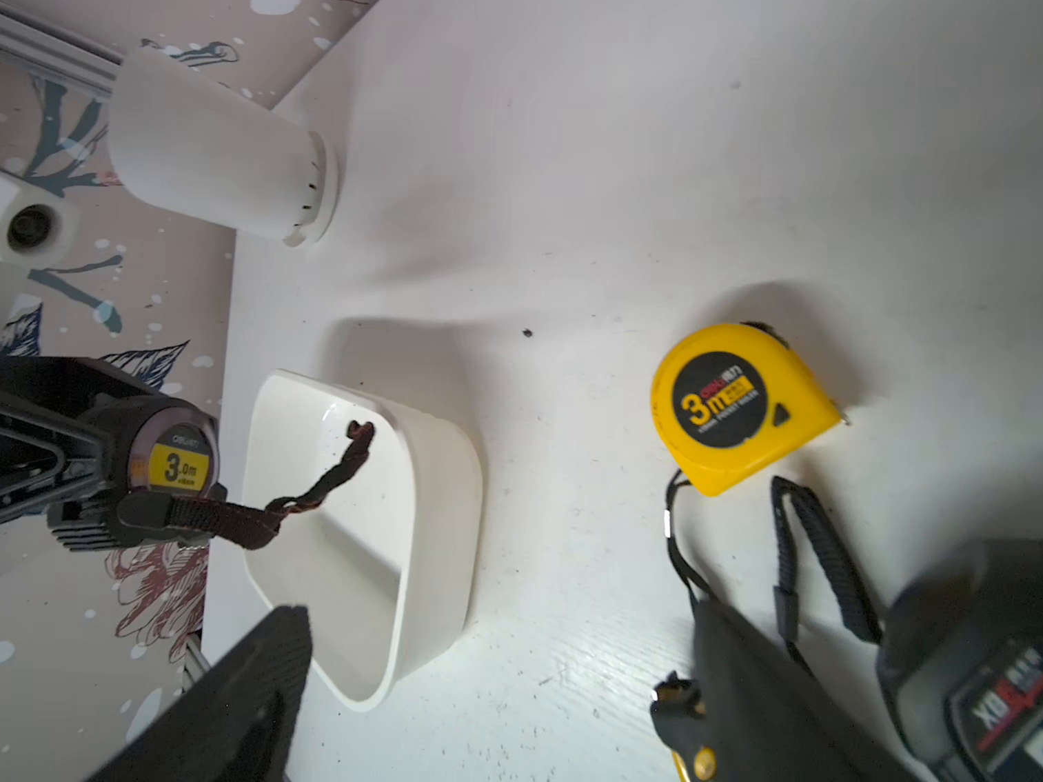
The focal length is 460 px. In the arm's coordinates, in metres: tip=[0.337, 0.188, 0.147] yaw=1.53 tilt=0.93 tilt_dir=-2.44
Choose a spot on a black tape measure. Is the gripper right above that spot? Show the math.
Black tape measure: pixel (172, 456)
Where the gripper would land: (724, 536)
Offset right in the picture ≈ -0.157 m
Offset up in the picture ≈ 0.030 m
Picture right, in the arm's axes = (cos(yaw), sin(yaw)) = (cos(1.53), sin(1.53)) = (0.041, 0.999)
Picture up, in the arm's axes = (-sin(yaw), cos(yaw)) = (-0.999, 0.041)
Move = offset right × picture right + offset up × picture up = -0.157 × (0.041, 0.999) + 0.030 × (-0.999, 0.041) = (-0.036, -0.156) m
Goal = tip + move = (0.337, 0.188) + (-0.036, -0.156) = (0.301, 0.032) m
Distance to move = √((-0.036)² + (-0.156)²) = 0.160 m
Lined up (within 0.02 m)? 0.160 ≥ 0.02, so no
